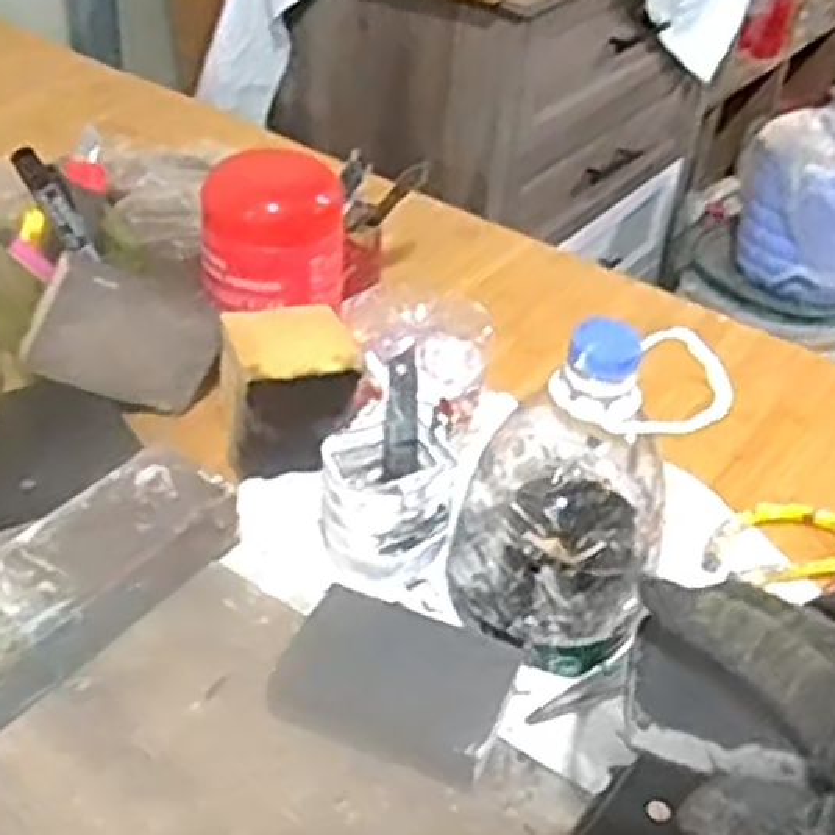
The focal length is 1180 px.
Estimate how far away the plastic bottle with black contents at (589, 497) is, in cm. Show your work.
Edges: (684, 327), (537, 668)
True size ≈ 17.7 cm
Size in pixels = √((684 − 537)² + (668 − 327)²) = 371 px
Distance from the camera = focal length × true size ÷ size in pixels = 1180 × 17.7 ÷ 371 = 56.3 cm
